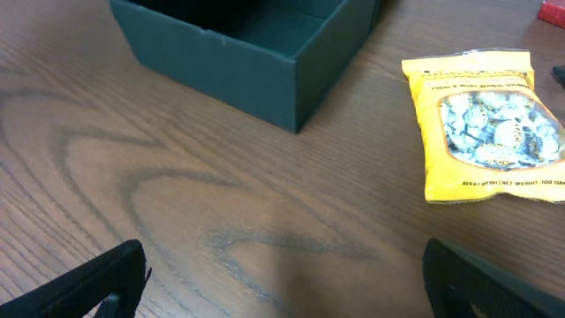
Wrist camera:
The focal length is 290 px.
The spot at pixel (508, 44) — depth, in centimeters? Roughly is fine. 31 centimeters.
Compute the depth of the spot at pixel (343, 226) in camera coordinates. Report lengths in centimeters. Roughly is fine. 20 centimeters.
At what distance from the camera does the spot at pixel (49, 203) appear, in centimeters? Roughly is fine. 23 centimeters.
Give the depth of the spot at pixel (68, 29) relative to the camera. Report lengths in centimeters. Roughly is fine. 38 centimeters.
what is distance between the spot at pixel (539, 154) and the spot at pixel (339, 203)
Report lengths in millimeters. 142 millimeters.
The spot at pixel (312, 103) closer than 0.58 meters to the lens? Yes.
